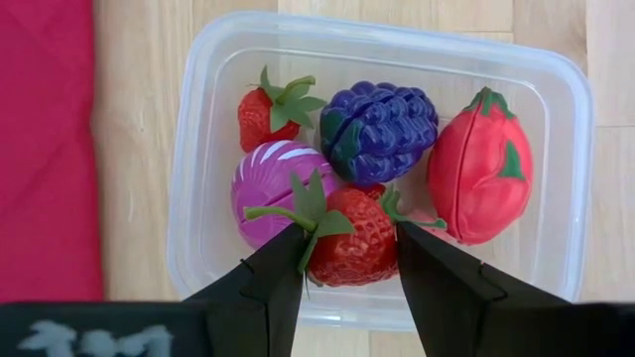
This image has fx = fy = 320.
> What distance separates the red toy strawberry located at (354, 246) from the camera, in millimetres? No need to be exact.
91 mm
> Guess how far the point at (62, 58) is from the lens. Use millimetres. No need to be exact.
165 mm
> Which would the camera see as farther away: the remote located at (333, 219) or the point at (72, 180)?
This photo doesn't show any remote.
